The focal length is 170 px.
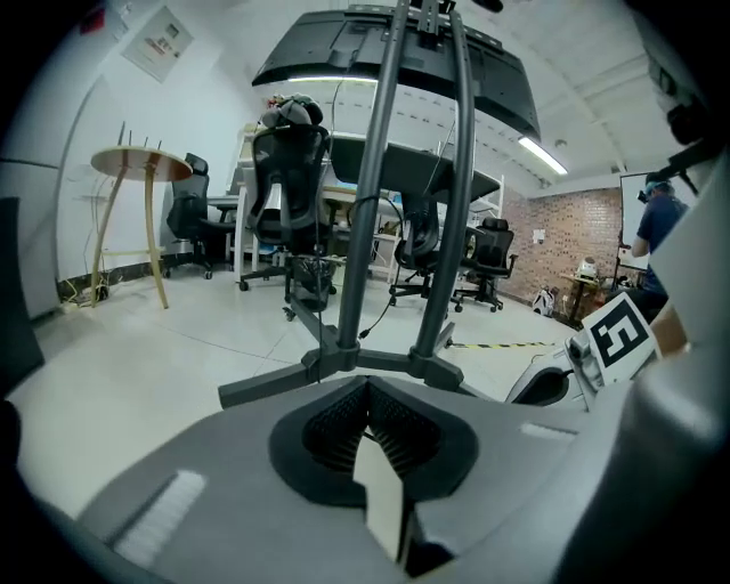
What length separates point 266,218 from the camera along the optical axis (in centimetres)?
84.7

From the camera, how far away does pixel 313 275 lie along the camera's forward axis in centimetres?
78.1

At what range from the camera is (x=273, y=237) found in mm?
889

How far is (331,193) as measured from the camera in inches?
39.60

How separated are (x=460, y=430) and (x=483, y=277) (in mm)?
2263

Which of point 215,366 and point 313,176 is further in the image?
point 313,176

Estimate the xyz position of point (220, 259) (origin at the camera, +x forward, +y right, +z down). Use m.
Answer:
(1.363, -1.408, -0.320)

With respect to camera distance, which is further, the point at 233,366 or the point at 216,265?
the point at 216,265

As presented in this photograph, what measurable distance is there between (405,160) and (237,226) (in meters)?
1.233

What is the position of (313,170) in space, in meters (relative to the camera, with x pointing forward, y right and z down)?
(0.828, -0.299, -0.686)

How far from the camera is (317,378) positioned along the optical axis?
0.336 m

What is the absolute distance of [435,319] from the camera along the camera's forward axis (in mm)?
377

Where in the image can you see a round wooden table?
(140, 165)

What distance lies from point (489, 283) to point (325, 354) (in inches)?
88.00

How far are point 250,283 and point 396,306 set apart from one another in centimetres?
110.9

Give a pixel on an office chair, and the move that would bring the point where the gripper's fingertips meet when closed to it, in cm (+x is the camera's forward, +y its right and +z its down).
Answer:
[291,172], offset (70.8, -43.3, -73.4)

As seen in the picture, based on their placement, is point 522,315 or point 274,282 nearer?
point 274,282

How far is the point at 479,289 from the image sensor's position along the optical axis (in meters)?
1.922

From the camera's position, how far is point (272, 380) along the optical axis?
0.264 metres
